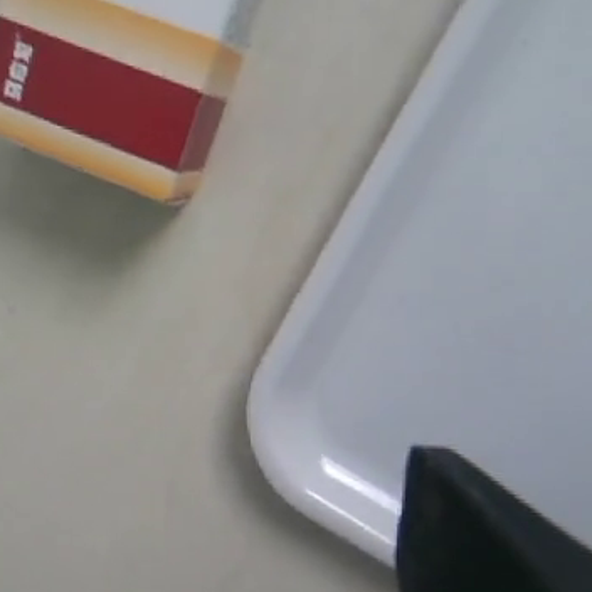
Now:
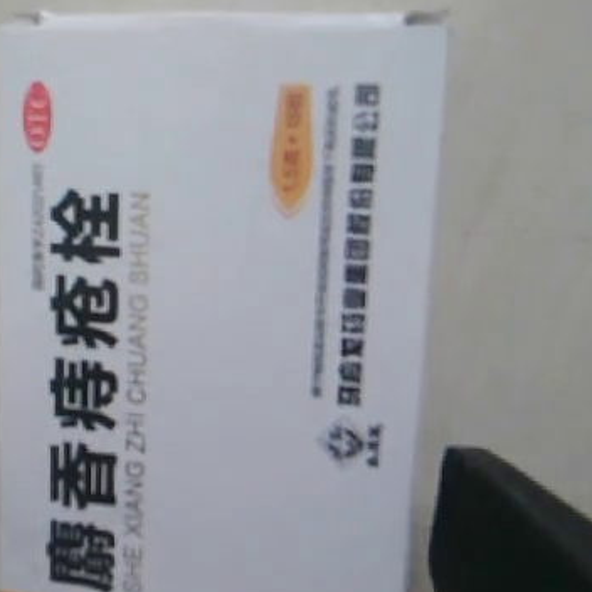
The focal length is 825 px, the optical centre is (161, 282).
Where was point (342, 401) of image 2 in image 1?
out of view
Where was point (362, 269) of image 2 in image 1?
out of view
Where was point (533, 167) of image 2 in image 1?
out of view
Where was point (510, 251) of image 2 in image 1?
out of view
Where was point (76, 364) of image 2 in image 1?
out of view
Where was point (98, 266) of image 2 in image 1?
out of view
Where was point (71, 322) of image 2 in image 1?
out of view
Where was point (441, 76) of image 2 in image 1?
out of view
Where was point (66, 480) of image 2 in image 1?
out of view
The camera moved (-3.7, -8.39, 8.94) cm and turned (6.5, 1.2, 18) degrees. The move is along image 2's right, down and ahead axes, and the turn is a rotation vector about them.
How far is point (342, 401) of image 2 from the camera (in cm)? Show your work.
Same point in image 1: out of view, so can't triangulate
Estimated depth ≈ 10.8 cm
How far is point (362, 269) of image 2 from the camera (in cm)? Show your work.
Same point in image 1: out of view, so can't triangulate
Estimated depth ≈ 10.5 cm
